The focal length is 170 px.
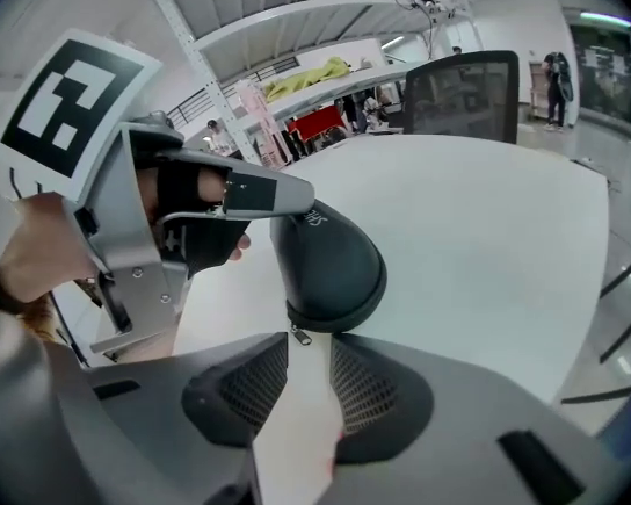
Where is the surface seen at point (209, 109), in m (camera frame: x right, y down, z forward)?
(-3.565, -4.863, 4.278)

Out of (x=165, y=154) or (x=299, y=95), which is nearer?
(x=165, y=154)

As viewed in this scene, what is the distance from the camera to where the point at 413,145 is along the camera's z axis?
0.330m

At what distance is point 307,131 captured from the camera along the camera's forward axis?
8.910 feet

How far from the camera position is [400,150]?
0.335 m

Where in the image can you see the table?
(488, 224)

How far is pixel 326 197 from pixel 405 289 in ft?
0.721

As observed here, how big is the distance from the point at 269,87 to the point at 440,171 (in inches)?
50.69

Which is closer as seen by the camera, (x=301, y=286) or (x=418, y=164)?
(x=301, y=286)

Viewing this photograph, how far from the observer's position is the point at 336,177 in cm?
35.5

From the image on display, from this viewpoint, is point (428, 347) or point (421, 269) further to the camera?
point (421, 269)

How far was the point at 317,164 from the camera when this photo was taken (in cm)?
52.1

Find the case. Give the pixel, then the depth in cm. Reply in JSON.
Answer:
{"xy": [332, 261], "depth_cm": 10.9}

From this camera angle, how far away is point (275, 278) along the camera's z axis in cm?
19.7

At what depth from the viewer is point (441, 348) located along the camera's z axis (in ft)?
0.268

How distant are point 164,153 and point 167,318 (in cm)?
10.8

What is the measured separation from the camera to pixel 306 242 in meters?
0.117

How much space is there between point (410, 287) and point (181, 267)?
0.163 metres

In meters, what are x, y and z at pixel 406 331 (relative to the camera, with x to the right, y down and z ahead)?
(0.058, 0.050, 0.099)
